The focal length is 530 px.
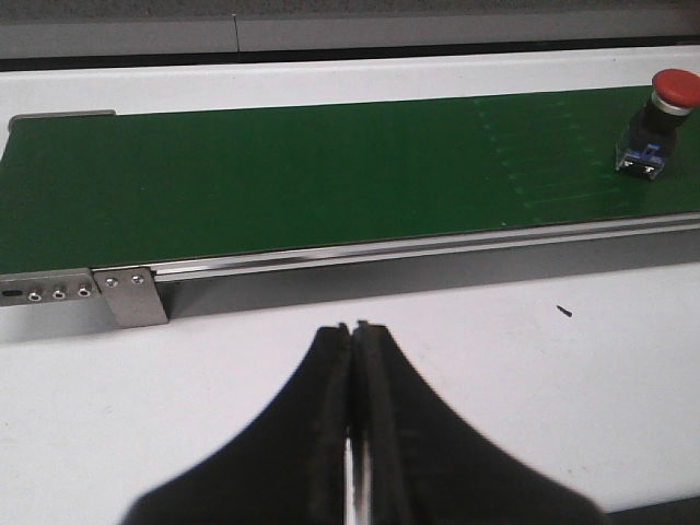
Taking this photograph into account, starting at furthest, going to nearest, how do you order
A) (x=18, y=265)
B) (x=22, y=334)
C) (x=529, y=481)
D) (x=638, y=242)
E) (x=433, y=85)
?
(x=433, y=85)
(x=638, y=242)
(x=22, y=334)
(x=18, y=265)
(x=529, y=481)

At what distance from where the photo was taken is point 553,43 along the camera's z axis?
2.111 feet

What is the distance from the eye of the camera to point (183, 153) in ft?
1.326

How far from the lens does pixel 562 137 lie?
44.1cm

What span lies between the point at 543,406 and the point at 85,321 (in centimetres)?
32.6

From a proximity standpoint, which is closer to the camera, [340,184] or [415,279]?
[340,184]

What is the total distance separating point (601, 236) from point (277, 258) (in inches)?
9.27

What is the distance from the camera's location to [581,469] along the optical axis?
1.130 feet

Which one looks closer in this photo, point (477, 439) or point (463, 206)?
point (477, 439)

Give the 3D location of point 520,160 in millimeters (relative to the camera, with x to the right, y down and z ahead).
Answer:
(132, -61, 421)

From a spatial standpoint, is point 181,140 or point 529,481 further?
point 181,140

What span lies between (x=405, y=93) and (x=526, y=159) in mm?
195

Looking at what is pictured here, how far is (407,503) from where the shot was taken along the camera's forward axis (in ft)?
0.200

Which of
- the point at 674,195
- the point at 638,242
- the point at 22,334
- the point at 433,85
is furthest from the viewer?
the point at 433,85

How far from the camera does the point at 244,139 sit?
419 millimetres

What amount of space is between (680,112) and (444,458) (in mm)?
400

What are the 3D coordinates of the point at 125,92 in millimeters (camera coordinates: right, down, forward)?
(-227, -147, 544)

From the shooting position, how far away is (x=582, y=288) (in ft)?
1.421

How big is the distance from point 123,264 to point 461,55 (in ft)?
1.498

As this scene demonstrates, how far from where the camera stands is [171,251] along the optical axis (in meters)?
0.346

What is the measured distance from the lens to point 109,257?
0.340 m

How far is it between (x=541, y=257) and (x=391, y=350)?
378 millimetres

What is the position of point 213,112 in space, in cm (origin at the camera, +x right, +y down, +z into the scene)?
(-11.1, -10.2, 43.7)
